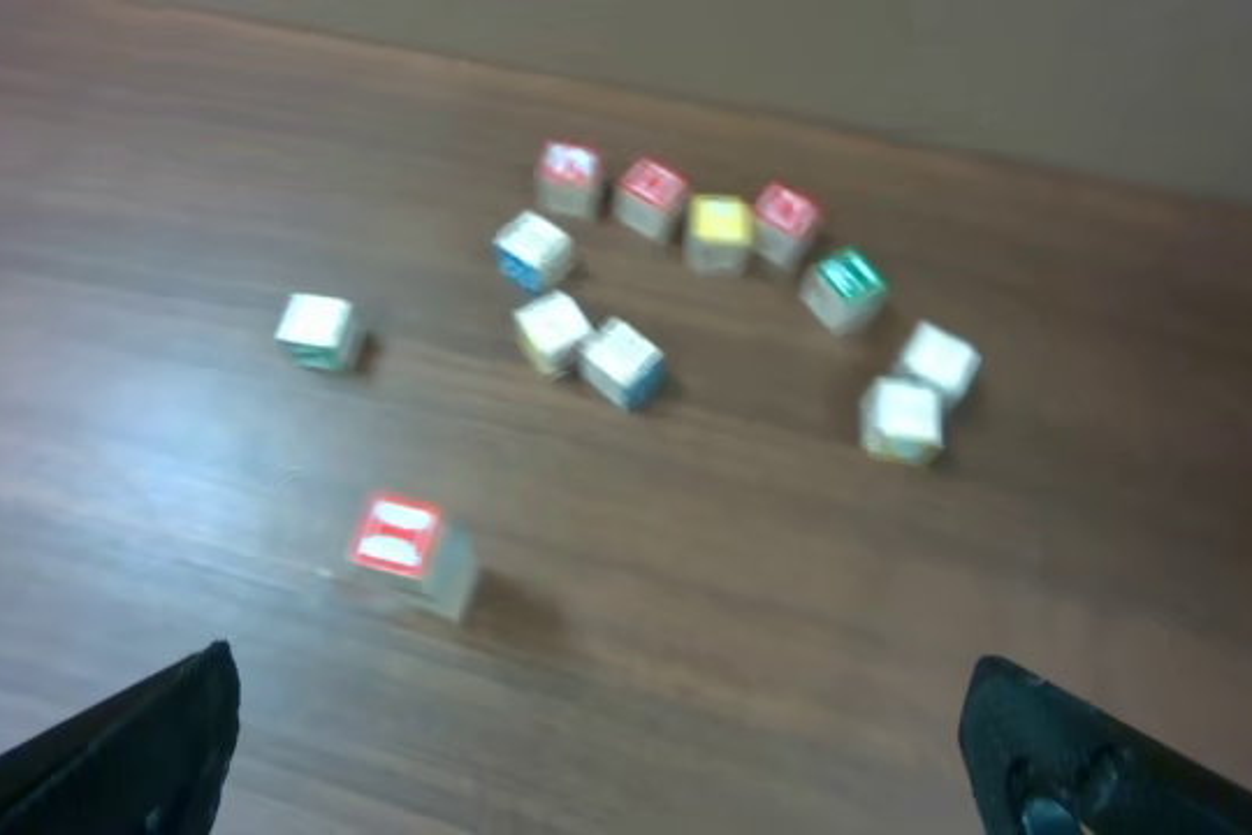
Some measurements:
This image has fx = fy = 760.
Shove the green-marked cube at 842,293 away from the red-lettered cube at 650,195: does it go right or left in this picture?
Right
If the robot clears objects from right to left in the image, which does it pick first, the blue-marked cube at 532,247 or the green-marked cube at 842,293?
The green-marked cube
